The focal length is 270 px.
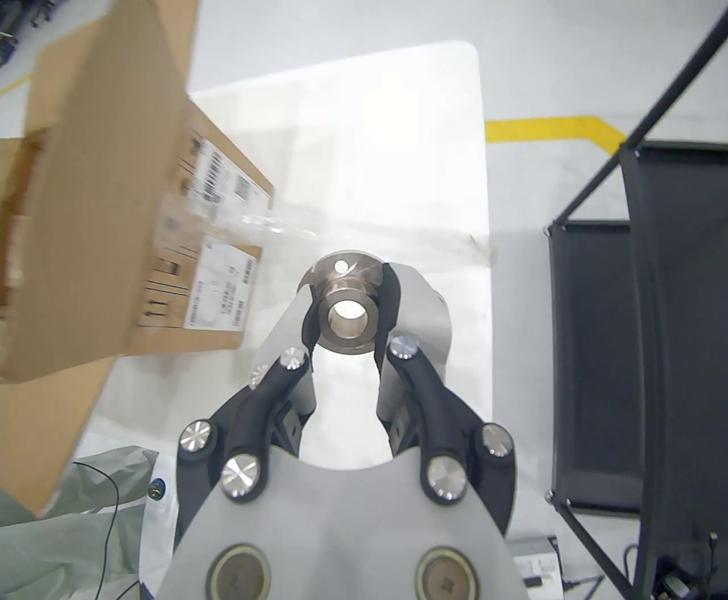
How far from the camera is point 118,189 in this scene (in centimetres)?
16.9

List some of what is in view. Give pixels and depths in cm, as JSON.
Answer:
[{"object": "box", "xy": [102, 171], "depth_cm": 15.4}, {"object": "metal sleeve", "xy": [335, 328], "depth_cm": 12.7}]

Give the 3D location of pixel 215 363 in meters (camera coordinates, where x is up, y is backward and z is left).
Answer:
(-0.104, -0.373, 0.190)

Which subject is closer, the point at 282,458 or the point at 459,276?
the point at 282,458

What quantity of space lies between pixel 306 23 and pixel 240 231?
5.178ft

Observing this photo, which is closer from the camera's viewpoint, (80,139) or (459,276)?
(80,139)

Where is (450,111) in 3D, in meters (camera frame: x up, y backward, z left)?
(0.236, -0.346, -0.130)

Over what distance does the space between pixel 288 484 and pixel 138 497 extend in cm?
106.5

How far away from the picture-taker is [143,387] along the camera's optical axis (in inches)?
15.59

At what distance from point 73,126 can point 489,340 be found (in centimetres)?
36.4

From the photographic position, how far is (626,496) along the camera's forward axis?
0.626m

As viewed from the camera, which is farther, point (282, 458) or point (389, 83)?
point (389, 83)

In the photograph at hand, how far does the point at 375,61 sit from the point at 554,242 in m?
0.741

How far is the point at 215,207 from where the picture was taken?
0.283 metres

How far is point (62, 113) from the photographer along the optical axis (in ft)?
0.393

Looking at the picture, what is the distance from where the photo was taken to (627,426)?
0.658m

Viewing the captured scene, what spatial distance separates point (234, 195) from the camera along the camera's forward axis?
309 mm

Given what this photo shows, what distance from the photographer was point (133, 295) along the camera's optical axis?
0.206 metres
